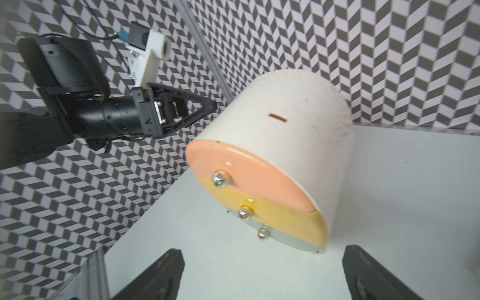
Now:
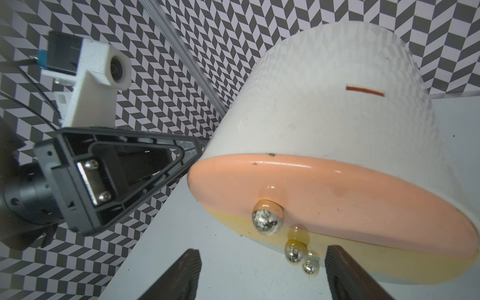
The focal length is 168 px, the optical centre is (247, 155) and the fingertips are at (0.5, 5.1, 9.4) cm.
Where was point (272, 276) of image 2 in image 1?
[241, 242]
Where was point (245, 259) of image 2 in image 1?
[226, 229]
